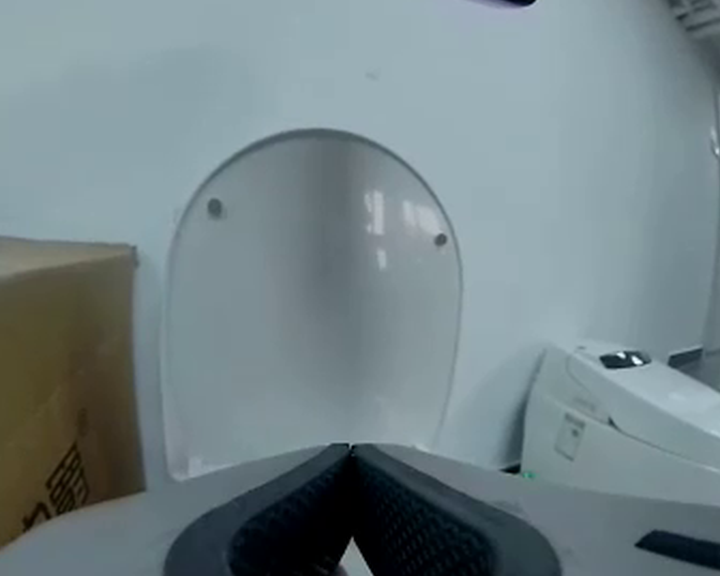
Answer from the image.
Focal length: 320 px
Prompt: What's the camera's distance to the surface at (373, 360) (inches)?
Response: 15.4 inches

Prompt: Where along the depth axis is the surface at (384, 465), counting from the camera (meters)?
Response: 0.092 meters

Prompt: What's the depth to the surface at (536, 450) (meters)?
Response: 0.730 meters

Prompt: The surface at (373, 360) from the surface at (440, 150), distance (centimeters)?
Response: 49.3 centimeters

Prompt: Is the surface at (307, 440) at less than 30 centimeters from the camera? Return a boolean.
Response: false

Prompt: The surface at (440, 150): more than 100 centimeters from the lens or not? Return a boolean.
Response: false

